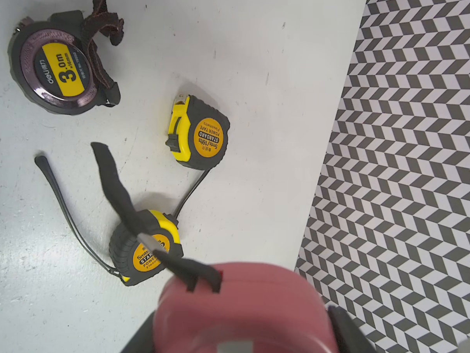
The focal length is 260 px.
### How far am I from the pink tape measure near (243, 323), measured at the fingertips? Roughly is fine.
~0.03 m

